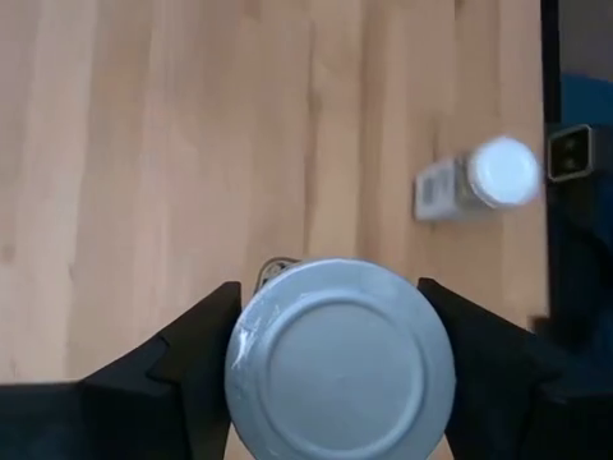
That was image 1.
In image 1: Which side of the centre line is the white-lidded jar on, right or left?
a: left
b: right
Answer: b
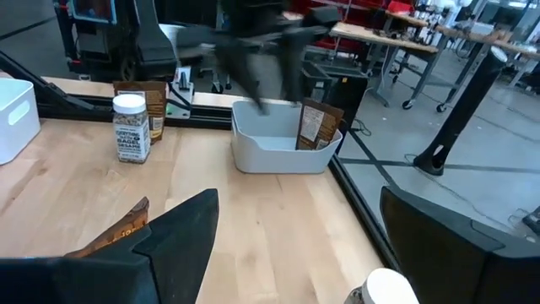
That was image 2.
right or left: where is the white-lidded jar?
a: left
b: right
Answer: a
